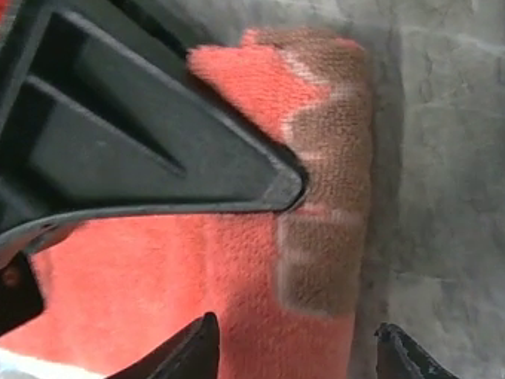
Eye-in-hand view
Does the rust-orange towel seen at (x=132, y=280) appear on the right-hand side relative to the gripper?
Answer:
No.
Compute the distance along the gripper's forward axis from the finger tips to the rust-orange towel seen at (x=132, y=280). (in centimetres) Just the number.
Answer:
5.3
